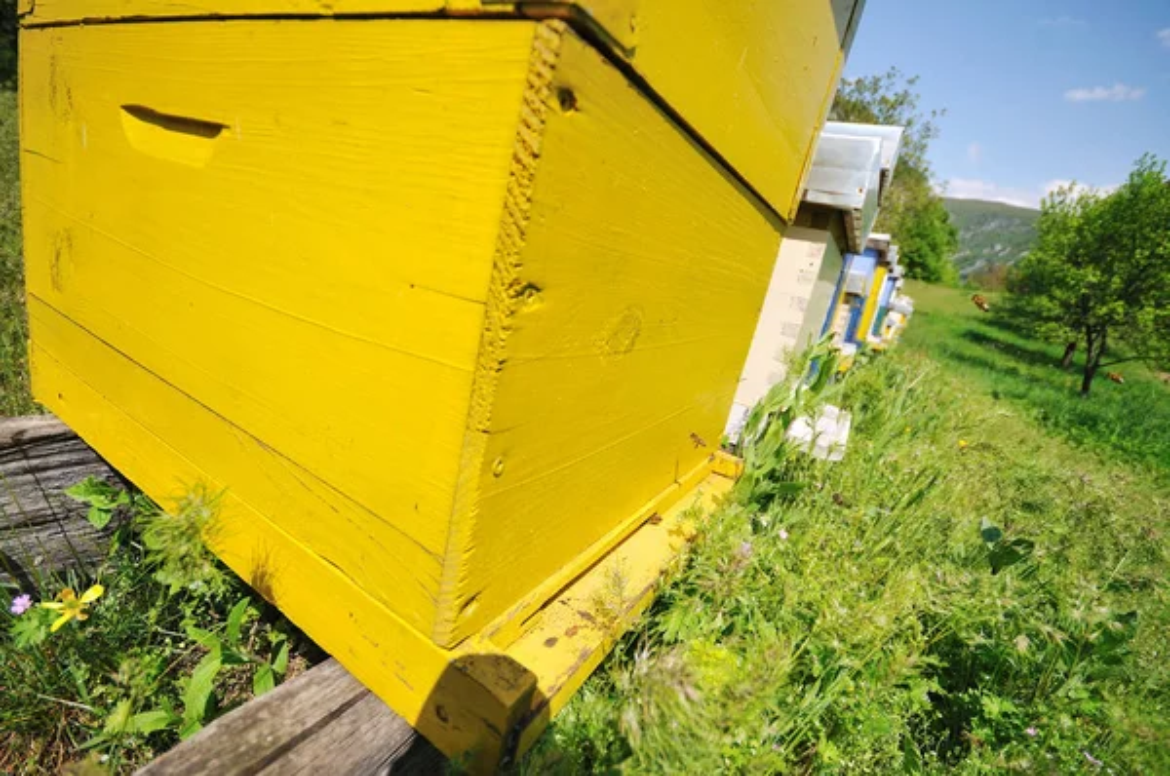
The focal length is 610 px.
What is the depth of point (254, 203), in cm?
40.6
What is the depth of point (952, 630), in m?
0.566
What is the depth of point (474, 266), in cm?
37.3
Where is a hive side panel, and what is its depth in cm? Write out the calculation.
Pixel: (611, 332)
Edge pixels: (482, 624), (663, 121)
Apparent size = sqrt((663 - 482)**2 + (624 - 121)**2) = 535 px
Real size ~ 36.0 cm
Distance = focal length * real size / apparent size = 610 * 36.0 / 535 = 41.0 cm
